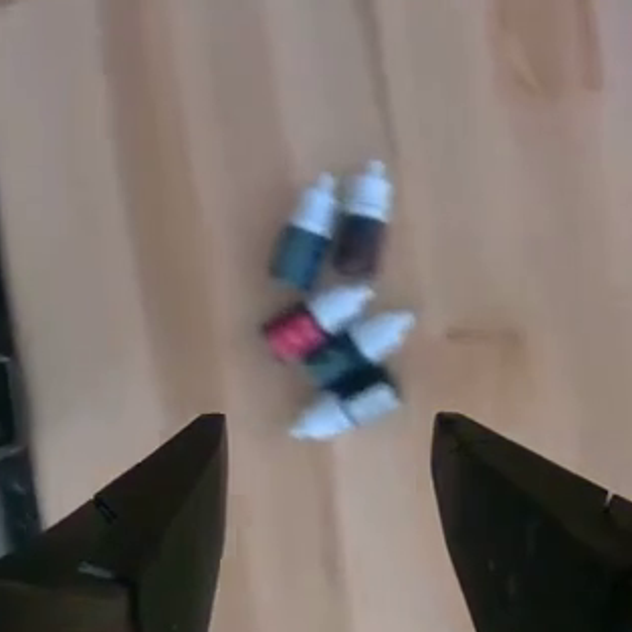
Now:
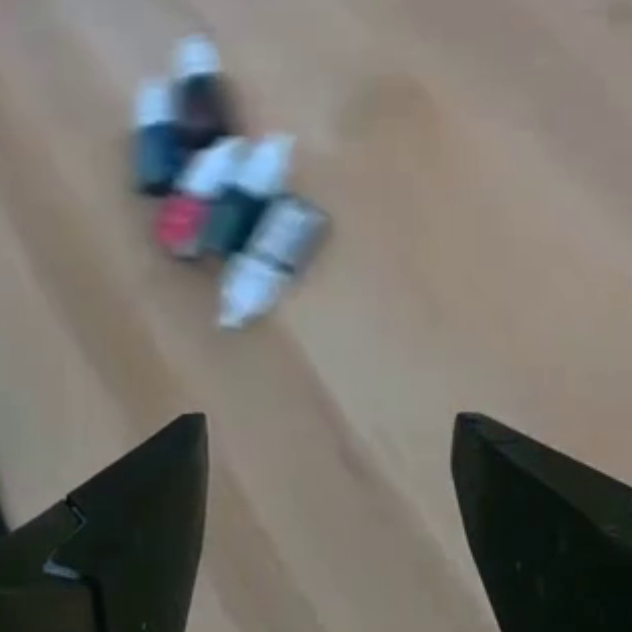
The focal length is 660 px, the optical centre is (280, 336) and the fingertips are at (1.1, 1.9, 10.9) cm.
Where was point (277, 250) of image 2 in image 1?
[355, 410]
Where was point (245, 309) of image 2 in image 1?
[311, 431]
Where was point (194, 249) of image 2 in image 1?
[293, 361]
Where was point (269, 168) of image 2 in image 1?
[386, 344]
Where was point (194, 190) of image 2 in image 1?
[318, 318]
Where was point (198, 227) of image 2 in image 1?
[307, 352]
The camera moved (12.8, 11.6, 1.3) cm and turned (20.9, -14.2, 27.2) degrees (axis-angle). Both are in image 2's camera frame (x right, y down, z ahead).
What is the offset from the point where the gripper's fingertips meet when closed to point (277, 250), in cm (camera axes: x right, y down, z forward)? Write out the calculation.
Match in image 1: (355, 410)
Lens distortion: small
Without the rotation = (355, 410) rotated by (-20.9, 14.2, -27.2) degrees = (637, 586)
Disparity in x = 637 − 277 = 360 px
Pixels from centre = 637 − 280 = 357 px
Depth = (focal length × move right − pixels from centre × move ahead) / disparity = (660 × 12.8 − 357 × 1.3) / 360 = (8448 − 464.1) / 360 = 7983.9 / 360 = 22.2 cm
Right of the camera = (x − centre x) × depth / focal length = (277 − 280) × 22.2 / 660 = -0.1 cm
Down from the camera = (y − centre y) × depth / focal length = (250 − 336) × 22.2 / 660 = -2.9 cm
Offset = (right, down, depth) − fingertips = (-0.1, -2.9, 22.2) − (1.1, 1.9, 10.9) = (-1.2, -4.8, 11.3) cm
Between the fingers? no
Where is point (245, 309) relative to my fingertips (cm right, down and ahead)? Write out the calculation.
Match in image 1: (311, 431)
Lens distortion: small
Without the rotation = (311, 431) rotated by (-20.9, 14.2, -27.2) degrees = (603, 633)
Disparity in x = 603 − 245 = 358 px
Pixels from centre = 603 − 280 = 323 px
Depth = (focal length × move right − pixels from centre × move ahead) / disparity = (660 × 12.8 − 323 × 1.3) / 358 = (8448 − 419.9) / 358 = 8028.1 / 358 = 22.4 cm
Right of the camera = (x − centre x) × depth / focal length = (245 − 280) × 22.4 / 660 = -1.2 cm
Down from the camera = (y − centre y) × depth / focal length = (309 − 336) × 22.4 / 660 = -0.9 cm
Offset = (right, down, depth) − fingertips = (-1.2, -0.9, 22.4) − (1.1, 1.9, 10.9) = (-2.3, -2.8, 11.5) cm
Between the fingers? no
